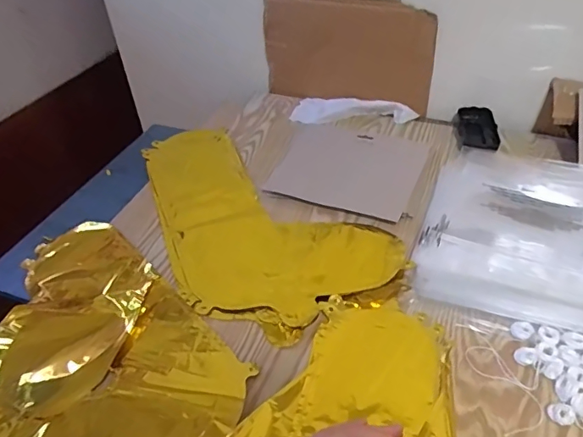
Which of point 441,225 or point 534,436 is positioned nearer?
point 534,436

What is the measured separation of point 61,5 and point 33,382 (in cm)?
96.9

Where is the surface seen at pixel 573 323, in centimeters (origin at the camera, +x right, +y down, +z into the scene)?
(27.9, 10.5, 49.4)

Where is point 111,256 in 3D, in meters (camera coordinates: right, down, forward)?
(-0.227, 0.048, 0.628)

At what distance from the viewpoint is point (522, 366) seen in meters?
0.471

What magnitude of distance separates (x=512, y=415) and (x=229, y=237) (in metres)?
0.364

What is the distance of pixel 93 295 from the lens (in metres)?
0.557

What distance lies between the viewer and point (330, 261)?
0.584m

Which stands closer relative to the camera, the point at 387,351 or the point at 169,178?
the point at 387,351

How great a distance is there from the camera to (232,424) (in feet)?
1.442

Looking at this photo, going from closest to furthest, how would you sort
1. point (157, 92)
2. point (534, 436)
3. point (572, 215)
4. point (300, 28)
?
1. point (534, 436)
2. point (572, 215)
3. point (300, 28)
4. point (157, 92)

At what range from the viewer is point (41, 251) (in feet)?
2.135

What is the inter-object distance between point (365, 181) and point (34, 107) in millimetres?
711

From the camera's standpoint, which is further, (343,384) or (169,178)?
(169,178)

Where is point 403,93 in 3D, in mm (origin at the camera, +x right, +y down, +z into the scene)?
(188, -209, 835)

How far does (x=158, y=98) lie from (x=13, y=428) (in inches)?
35.87

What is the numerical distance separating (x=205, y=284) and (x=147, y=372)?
0.121m

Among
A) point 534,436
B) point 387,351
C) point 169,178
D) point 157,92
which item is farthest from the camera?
point 157,92

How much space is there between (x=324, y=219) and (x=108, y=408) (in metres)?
0.336

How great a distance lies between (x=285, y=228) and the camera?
640 mm

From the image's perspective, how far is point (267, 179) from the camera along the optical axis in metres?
0.733

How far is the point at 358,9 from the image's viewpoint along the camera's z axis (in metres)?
0.789

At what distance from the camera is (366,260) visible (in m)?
0.578
